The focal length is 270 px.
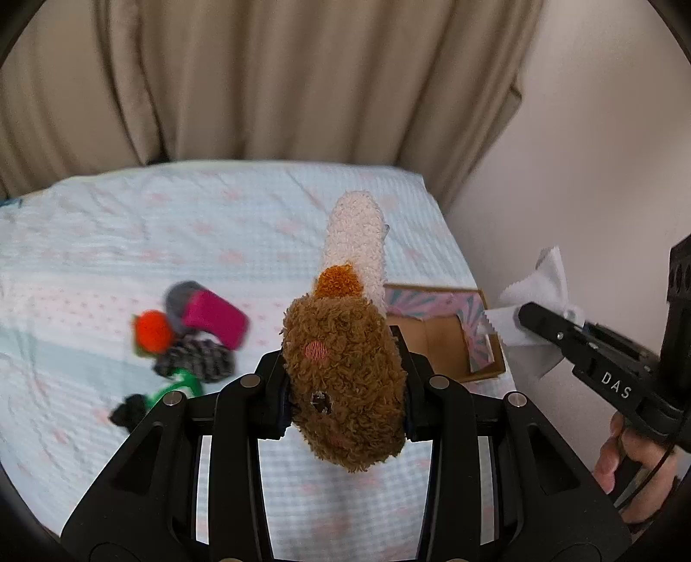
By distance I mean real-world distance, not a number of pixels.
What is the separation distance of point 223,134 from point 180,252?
1.229 feet

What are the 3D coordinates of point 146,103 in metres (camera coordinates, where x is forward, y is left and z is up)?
(0.468, 0.553, 0.450)

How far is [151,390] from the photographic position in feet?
1.097

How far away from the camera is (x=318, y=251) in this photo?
58.0 cm

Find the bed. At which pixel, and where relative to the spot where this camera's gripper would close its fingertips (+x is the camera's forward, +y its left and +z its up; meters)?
[130, 238], offset (0.351, 0.522, 0.104)

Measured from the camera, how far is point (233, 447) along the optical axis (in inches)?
1.99

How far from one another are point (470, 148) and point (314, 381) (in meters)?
0.920

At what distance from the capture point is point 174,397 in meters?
0.064

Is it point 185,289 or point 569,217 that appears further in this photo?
point 569,217

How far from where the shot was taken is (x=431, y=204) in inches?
28.86

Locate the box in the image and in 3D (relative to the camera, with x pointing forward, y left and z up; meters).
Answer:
(441, 342), at (0.495, -0.188, -0.150)

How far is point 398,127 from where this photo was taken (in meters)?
0.722

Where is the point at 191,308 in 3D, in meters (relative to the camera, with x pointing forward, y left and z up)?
(0.372, 0.249, -0.066)

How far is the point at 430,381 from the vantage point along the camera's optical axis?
0.250 feet

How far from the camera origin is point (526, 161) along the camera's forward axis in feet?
1.930

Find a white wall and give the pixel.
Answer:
(605, 173)

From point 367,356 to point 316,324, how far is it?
0.065ft

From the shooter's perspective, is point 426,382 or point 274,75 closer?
point 426,382

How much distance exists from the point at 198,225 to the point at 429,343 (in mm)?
558

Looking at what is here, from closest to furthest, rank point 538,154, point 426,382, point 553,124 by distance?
1. point 426,382
2. point 553,124
3. point 538,154

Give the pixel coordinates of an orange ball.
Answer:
(153, 333)
